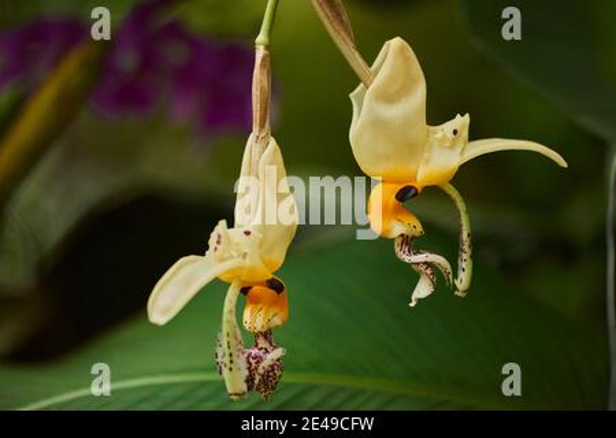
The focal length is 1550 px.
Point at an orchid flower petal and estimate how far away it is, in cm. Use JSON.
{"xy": [390, 115], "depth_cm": 65.8}
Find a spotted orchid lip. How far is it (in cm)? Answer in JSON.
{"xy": [422, 267], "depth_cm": 67.5}
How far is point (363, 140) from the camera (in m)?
0.658
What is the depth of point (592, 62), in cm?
87.0
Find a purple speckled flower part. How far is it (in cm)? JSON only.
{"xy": [259, 364], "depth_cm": 65.2}
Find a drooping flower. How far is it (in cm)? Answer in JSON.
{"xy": [415, 159], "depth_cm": 67.0}
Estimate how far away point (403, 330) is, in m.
0.862
